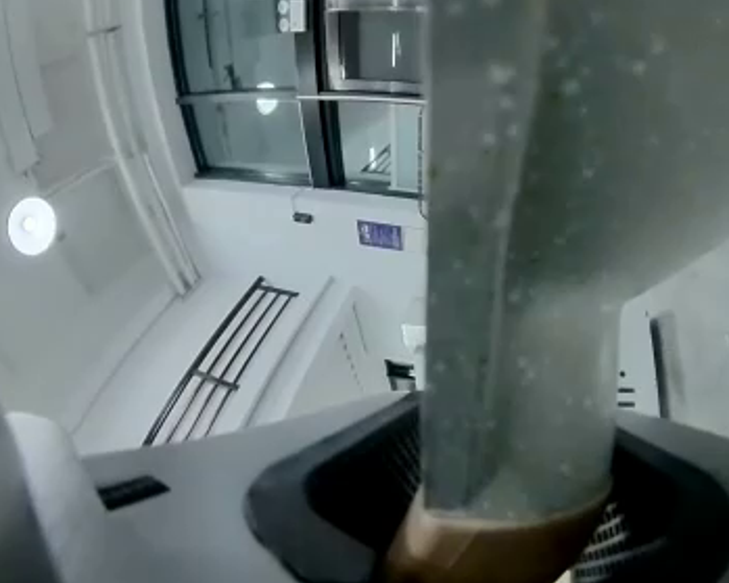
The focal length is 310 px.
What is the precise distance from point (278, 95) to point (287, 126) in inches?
13.13

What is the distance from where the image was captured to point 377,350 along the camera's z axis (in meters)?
4.51

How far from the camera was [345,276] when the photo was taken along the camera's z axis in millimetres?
3708

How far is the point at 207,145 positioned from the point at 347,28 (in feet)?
8.06

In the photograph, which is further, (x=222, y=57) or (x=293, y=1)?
(x=222, y=57)

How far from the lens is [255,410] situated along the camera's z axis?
9.361ft

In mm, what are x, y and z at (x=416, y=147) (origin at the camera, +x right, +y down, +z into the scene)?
(407, -1297, 2667)

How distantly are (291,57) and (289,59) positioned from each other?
0.109 ft

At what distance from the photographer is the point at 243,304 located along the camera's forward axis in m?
4.02

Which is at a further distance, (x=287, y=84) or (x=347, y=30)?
(x=287, y=84)

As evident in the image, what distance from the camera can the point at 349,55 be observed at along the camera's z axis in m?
2.32

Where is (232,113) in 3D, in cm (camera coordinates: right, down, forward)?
(-160.6, -189.7, 340.0)

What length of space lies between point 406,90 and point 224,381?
3.16 m

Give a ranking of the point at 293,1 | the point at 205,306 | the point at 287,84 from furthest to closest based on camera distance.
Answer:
the point at 205,306 > the point at 287,84 > the point at 293,1

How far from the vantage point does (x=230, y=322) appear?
383.7cm

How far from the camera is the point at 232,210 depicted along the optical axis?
3719mm

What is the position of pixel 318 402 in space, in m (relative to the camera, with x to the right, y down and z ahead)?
(-0.597, 1.335, 4.004)

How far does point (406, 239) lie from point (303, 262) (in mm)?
1346

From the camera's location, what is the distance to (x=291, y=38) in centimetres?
249.1

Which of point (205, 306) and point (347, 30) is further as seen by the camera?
point (205, 306)

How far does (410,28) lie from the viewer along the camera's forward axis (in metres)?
1.97

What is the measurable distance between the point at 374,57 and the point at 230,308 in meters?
3.16

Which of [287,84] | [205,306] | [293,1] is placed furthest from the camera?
[205,306]
